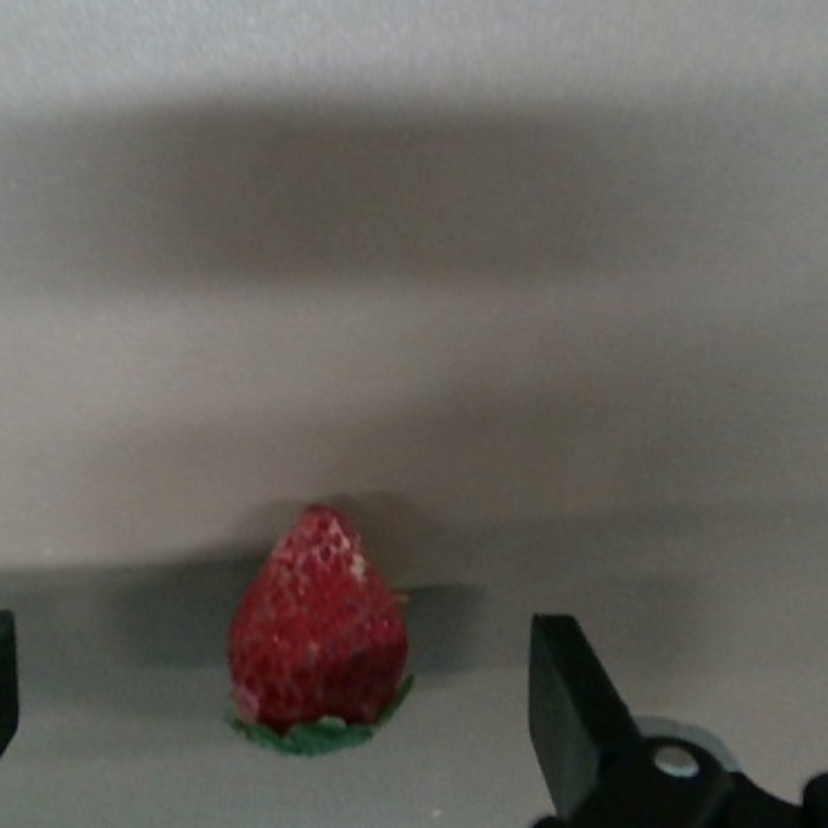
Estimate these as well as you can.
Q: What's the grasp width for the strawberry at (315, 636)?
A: 1 inch
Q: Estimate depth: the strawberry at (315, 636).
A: 5 inches
